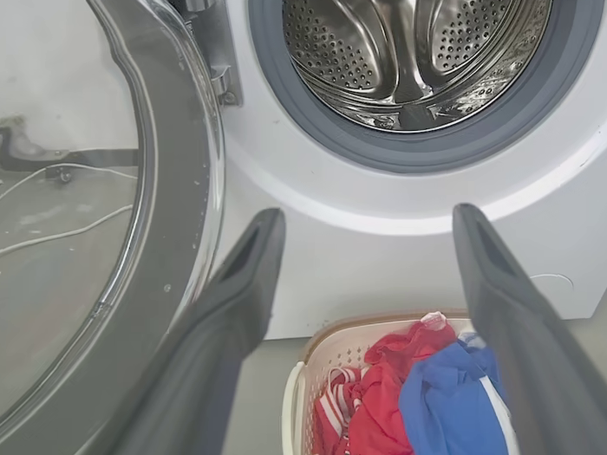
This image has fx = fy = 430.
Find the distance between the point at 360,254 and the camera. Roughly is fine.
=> 0.56 m
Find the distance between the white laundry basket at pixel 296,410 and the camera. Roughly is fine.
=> 0.48 m
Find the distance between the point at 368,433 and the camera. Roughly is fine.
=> 0.47 m
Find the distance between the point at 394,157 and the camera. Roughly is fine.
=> 0.49 m
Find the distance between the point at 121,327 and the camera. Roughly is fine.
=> 0.35 m
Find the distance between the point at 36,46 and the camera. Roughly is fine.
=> 0.25 m
